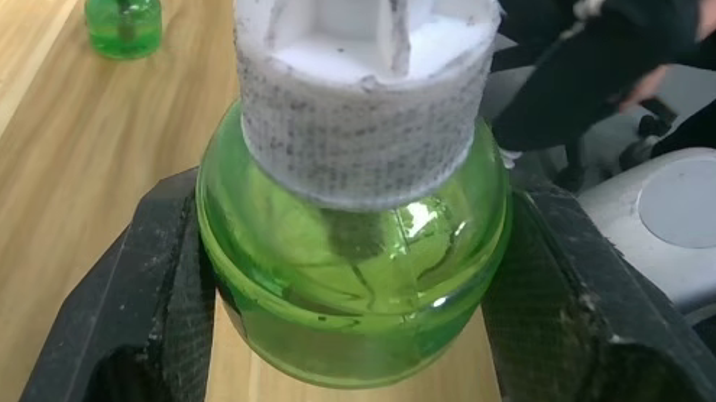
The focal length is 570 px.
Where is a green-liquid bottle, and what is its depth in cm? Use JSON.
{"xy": [347, 298], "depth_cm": 6.6}
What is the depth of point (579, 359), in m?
0.061
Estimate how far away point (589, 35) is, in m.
0.923
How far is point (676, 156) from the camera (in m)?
0.315
